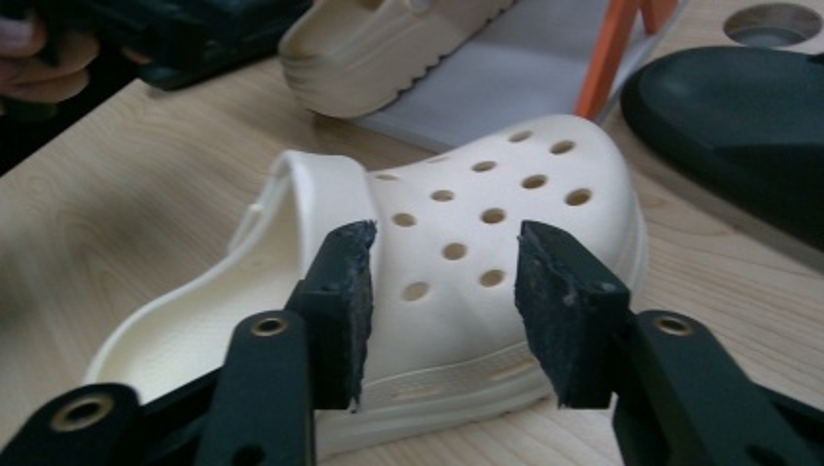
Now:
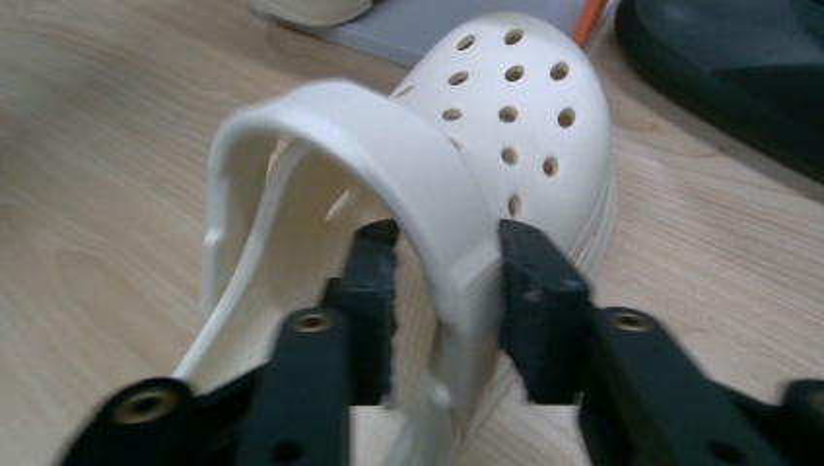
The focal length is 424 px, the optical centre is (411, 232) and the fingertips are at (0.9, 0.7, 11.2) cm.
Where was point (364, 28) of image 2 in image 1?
[388, 116]
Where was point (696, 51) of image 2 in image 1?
[699, 129]
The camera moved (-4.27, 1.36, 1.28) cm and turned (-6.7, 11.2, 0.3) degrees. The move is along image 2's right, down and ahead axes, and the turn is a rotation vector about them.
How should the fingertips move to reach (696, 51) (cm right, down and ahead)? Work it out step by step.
Same point in image 1: (699, 129)
Lens distortion: small
With the camera's turn undone = (699, 129) rotated by (6.7, -11.2, -0.3) degrees = (597, 87)
Disparity in x = 597 - 696 = -99 px
Pixels from centre = 597 - 411 = 186 px
Depth = (focal length * move right - pixels from centre * move ahead) / disparity = (424 * (-4.27) - 186 * 1.28) / (-99) = (-1810.48 - 238.08) / (-99) = -2048.56 / (-99) = 20.7 cm
Right of the camera ~ 14.1 cm
Down from the camera ~ -9.0 cm
From the fingertips = (right, down, depth) - fingertips = (14.1, -9.0, 20.7) - (0.9, 0.7, 11.2) = (13.2, -9.7, 9.5) cm
Between the fingers? no
